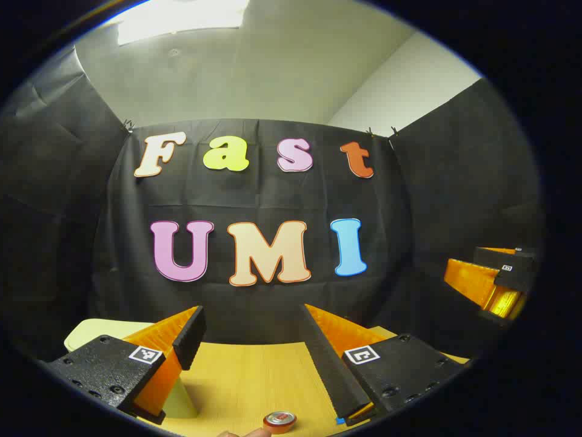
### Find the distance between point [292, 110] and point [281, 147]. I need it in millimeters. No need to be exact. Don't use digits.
One thousand six hundred twenty-five millimetres.

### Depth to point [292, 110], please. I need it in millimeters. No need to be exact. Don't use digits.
Two thousand sixty-one millimetres.

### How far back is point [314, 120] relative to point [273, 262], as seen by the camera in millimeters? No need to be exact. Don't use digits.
One thousand five hundred nine millimetres.

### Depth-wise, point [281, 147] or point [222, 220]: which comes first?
Point [222, 220].

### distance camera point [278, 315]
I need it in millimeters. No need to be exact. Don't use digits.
Six hundred eighty-nine millimetres.

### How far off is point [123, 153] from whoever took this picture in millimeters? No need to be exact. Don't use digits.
Six hundred ninety-six millimetres.

